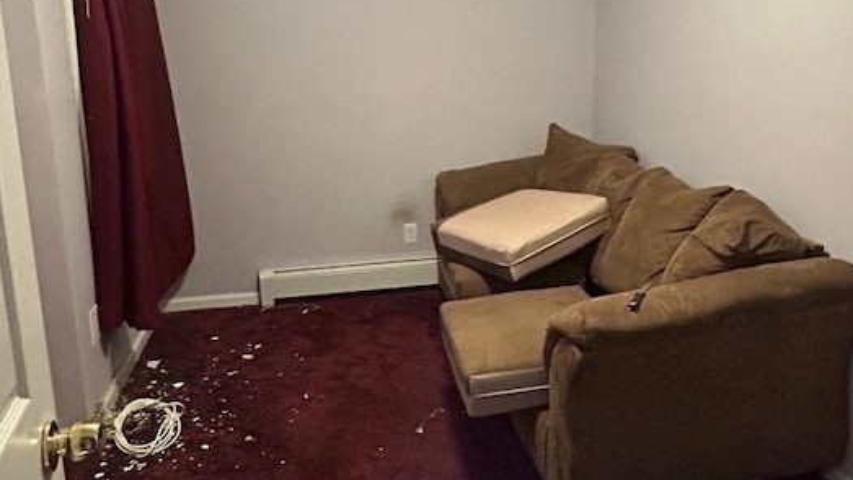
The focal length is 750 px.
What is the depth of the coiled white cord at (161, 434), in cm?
280.5
